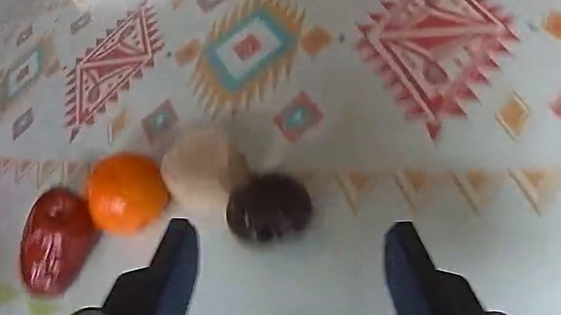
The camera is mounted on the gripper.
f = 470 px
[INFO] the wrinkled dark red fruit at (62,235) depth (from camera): 16.9 centimetres.
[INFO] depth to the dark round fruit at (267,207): 15.2 centimetres.
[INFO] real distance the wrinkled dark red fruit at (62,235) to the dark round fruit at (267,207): 8.7 centimetres.
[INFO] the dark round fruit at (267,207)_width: 2.9 centimetres.
